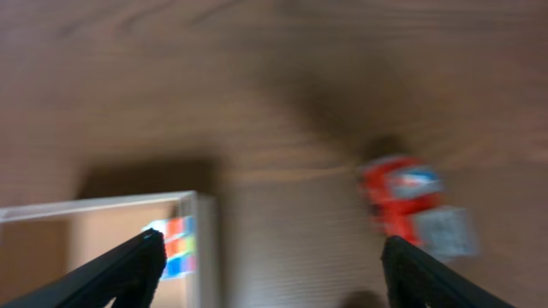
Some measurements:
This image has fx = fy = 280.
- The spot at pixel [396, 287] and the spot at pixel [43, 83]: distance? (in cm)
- 50 centimetres.
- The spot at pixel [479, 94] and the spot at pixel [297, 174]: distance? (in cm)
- 27 centimetres.
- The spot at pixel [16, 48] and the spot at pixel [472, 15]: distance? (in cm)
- 66 centimetres.
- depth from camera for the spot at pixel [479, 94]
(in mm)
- 368 millimetres.
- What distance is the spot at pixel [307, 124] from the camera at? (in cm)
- 37 centimetres.
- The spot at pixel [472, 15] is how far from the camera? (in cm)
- 39 centimetres.
